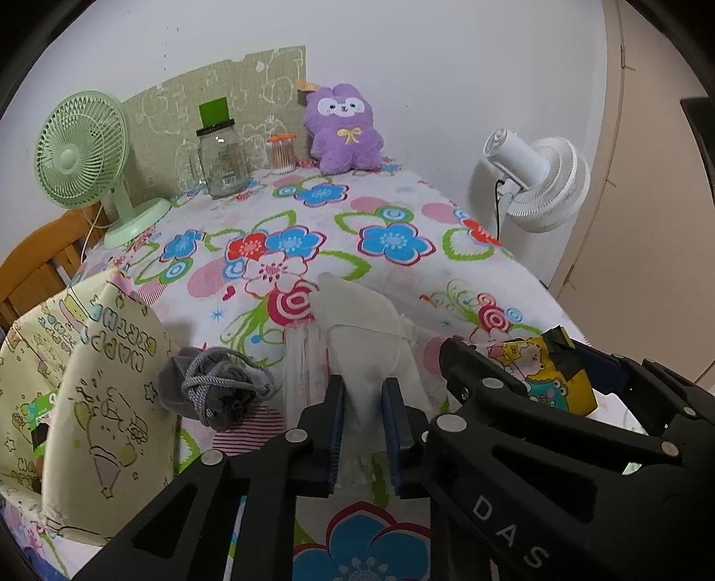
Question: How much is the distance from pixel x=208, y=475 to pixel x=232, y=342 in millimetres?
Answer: 164

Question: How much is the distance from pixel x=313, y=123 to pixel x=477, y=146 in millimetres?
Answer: 472

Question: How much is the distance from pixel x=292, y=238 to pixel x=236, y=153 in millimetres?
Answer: 260

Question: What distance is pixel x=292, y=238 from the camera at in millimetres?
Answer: 302

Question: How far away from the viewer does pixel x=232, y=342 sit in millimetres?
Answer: 201

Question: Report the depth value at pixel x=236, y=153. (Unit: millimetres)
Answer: 394

